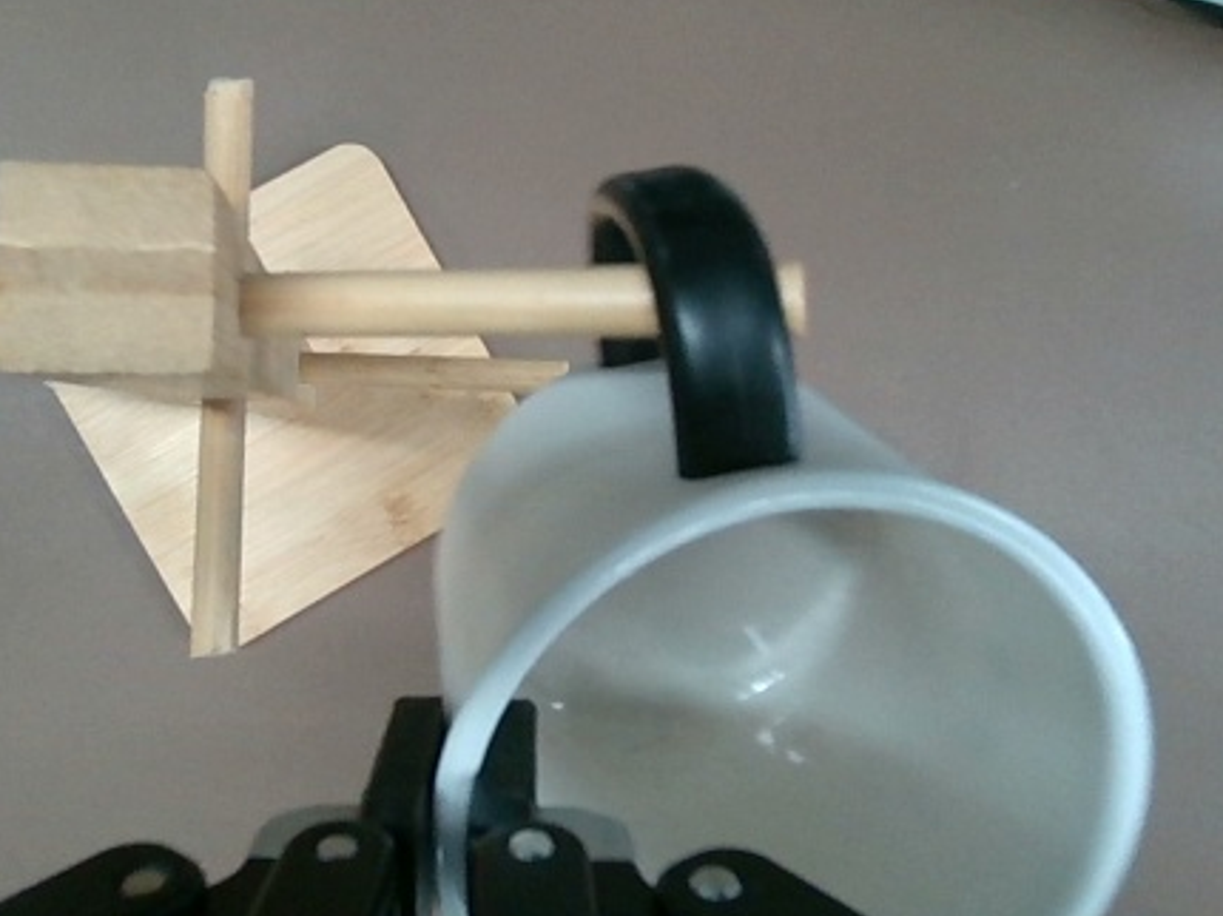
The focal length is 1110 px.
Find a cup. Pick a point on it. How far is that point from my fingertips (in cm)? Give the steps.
Where the fingertips would meet: pixel (460, 801), depth ~ 16.4 cm
Cup: pixel (789, 650), depth ~ 20.3 cm
Forward = object depth - fingertip depth = 20.3 - 16.4 = 3.9 cm
Right of the fingertips ~ 5.8 cm
Down from the fingertips ~ -1.3 cm
Distance = sqrt(forward**2 + right**2 + down**2) = sqrt(3.9**2 + 5.8**2 + (-1.3)**2) = 7.1 cm
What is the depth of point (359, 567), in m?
0.459
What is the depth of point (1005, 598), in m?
0.158
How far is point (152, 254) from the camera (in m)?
0.135
